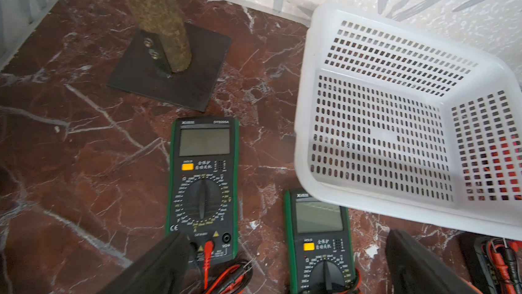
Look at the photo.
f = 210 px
**Along the gripper's axis, how far is the green-edged black multimeter at [204, 138] ahead of the jaws? Tell me briefly.**
17.7 cm.

**Would you say the green-edged black multimeter at [204, 138] is left or right of the gripper? Tell me briefly.**
The green-edged black multimeter at [204, 138]? left.

**In the approach direction, what's the distance between the fingertips and the white perforated basket at [418, 140]? Tell me briefly.**
25.7 cm forward.

**What left-right shift would put the TCP in line with the white perforated basket at [418, 140]? Tell me briefly.**
Approximately 23.8 cm to the right.

